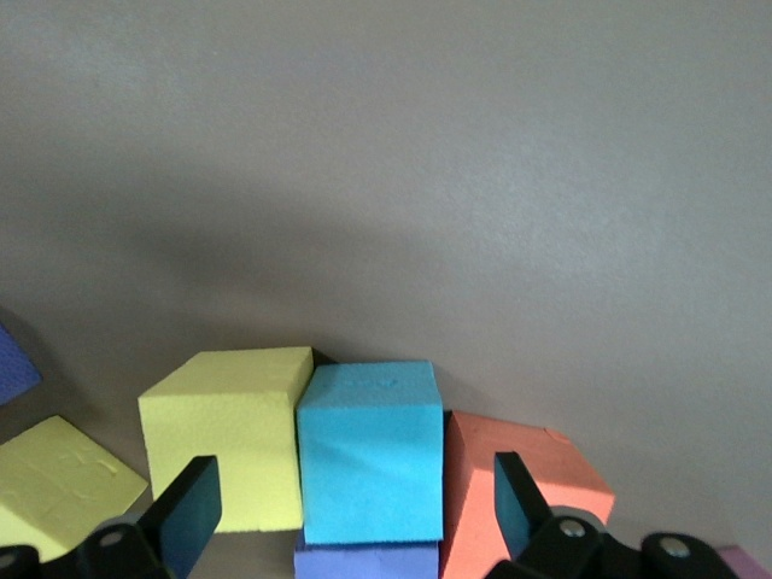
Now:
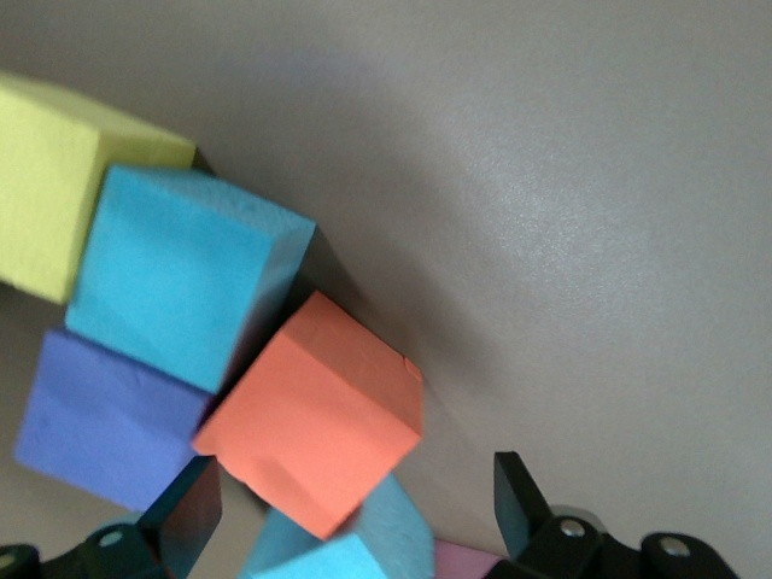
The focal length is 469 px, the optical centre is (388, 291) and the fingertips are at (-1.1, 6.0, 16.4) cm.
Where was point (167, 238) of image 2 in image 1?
[360, 443]
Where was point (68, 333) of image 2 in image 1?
[310, 548]
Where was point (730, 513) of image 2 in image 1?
out of view
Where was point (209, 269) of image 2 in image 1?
[401, 450]
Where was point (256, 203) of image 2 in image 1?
[386, 372]
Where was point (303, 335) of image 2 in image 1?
[482, 459]
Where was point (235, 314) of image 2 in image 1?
[434, 472]
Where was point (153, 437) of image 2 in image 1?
out of view
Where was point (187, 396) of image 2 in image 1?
[421, 551]
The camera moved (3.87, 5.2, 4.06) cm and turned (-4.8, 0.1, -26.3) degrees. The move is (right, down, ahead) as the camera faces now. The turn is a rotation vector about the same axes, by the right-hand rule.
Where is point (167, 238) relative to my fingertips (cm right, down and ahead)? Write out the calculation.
Match in image 1: (360, 443)
Lens distortion: small
Without the rotation = (360, 443) rotated by (4.8, -0.1, 26.3) degrees = (305, 375)
Shift in x = 305 − 167 = 138 px
Pixels from centre = 305 − 388 = -83 px
Depth = (focal length × move right − pixels from centre × move ahead) / shift = (469 × 3.87 − (-83) × 4.06) / 138 = (1815.03 − (-336.98)) / 138 = 2152.01 / 138 = 15.6 cm
Right of the camera = (x − centre x) × depth / focal length = (167 − 388) × 15.6 / 469 = -7.4 cm
Down from the camera = (y − centre y) × depth / focal length = (238 − 291) × 15.6 / 469 = -1.8 cm
From the fingertips = (right, down, depth) − fingertips = (-7.4, -1.8, 15.6) − (-1.1, 6.0, 16.4) = (-6.3, -7.8, -0.8) cm
Between the fingers? no
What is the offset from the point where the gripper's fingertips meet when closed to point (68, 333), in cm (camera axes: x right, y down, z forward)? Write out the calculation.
Match in image 1: (310, 548)
Lens distortion: small
Without the rotation = (310, 548) rotated by (4.8, -0.1, 26.3) degrees = (219, 442)
Shift in x = 219 − 68 = 151 px
Pixels from centre = 219 − 388 = -169 px
Depth = (focal length × move right − pixels from centre × move ahead) / shift = (469 × 3.87 − (-169) × 4.06) / 151 = (1815.03 − (-686.14)) / 151 = 2501.17 / 151 = 16.6 cm
Right of the camera ≈ -11.5 cm
Down from the camera ≈ 1.5 cm
From the fingertips = (right, down, depth) − fingertips = (-11.5, 1.5, 16.6) − (-1.1, 6.0, 16.4) = (-10.4, -4.5, 0.2) cm
Between the fingers? no
